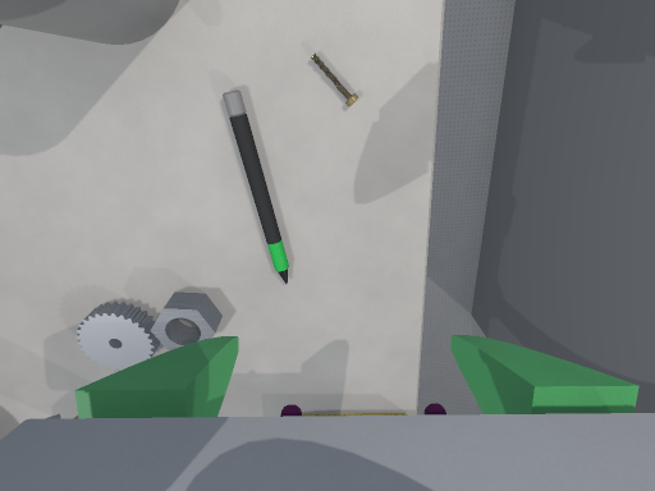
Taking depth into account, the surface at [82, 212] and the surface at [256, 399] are 19.7 cm apart.
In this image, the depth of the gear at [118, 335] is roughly 24.6 cm.
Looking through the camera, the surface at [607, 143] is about 48.9 cm away.
